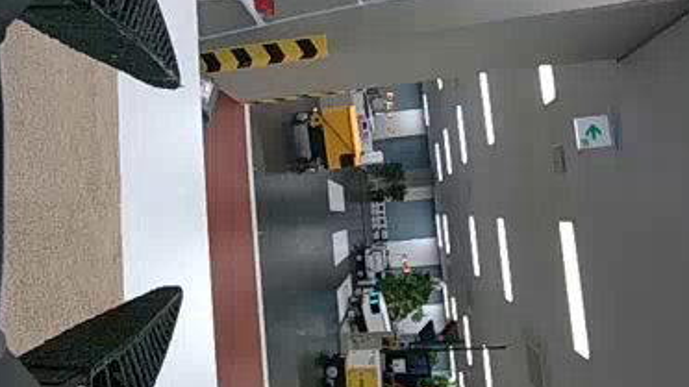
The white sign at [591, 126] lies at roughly 283.4 cm from the camera.
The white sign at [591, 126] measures 22.5 cm across.
